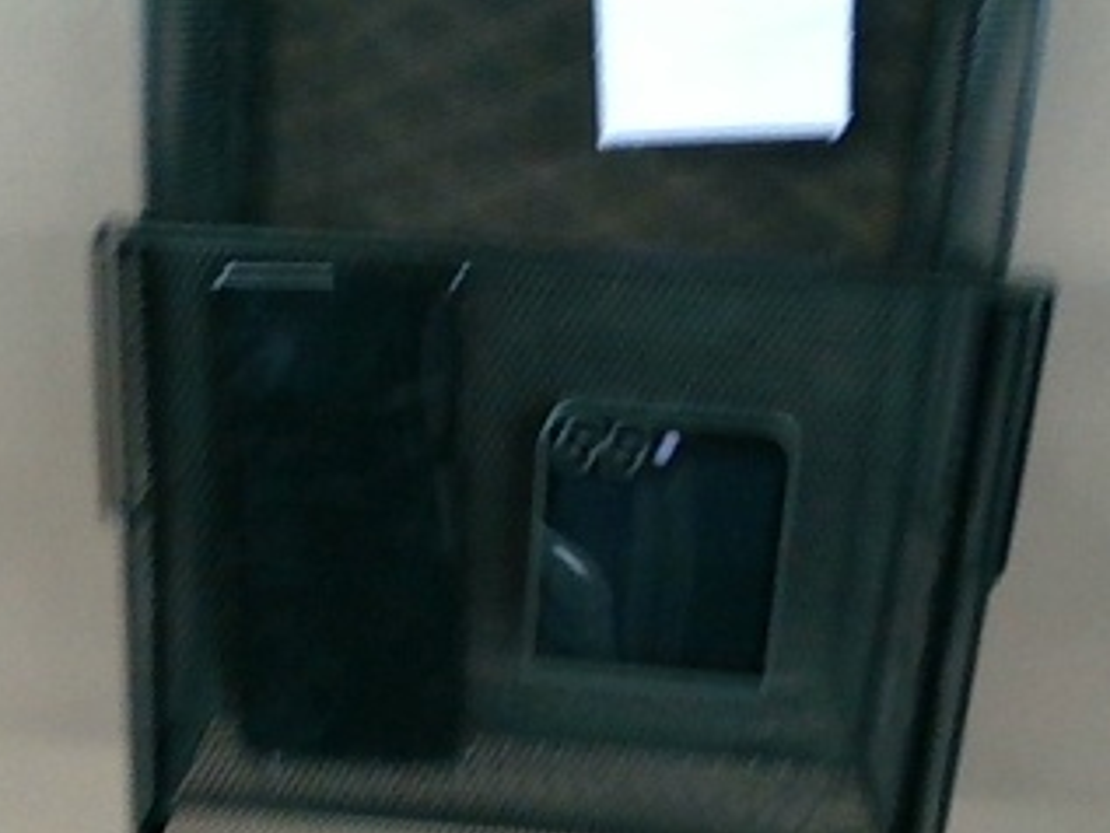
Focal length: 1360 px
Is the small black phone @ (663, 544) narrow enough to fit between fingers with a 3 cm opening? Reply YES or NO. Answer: NO
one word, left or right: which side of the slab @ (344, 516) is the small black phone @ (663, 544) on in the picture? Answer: right
